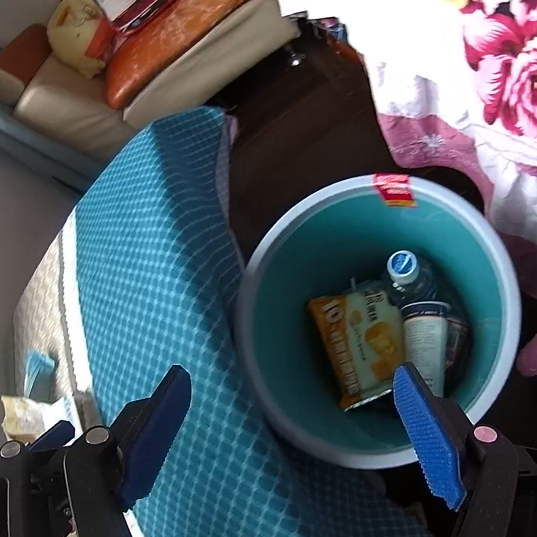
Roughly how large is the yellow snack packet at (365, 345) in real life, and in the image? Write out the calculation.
Real size ≈ 12.4 cm
Opposite edges: (348, 292), (381, 394)
Size in the image = sqrt((381 - 348)^2 + (394 - 292)^2) = 107 px
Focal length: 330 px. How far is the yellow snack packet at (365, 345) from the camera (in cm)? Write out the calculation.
Depth = focal length * real size / size in the image = 330 * 12.4 / 107 = 38.2 cm
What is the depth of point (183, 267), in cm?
27.2
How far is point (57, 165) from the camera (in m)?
0.869
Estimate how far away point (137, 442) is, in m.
0.074
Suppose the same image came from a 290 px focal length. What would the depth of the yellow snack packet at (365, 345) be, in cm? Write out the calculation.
Depth = focal length * real size / size in the image = 290 * 12.4 / 107 = 33.6 cm
